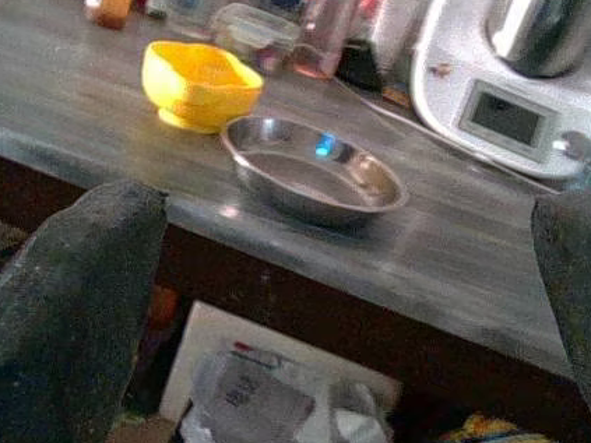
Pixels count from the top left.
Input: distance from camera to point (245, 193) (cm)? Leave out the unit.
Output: 42.8
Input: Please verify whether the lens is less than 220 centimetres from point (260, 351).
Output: Yes.
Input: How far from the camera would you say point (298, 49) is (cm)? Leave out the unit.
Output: 84.3
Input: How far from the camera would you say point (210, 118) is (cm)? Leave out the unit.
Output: 47.2
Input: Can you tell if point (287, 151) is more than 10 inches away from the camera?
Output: Yes.
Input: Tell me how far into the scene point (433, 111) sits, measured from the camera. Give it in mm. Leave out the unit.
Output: 742
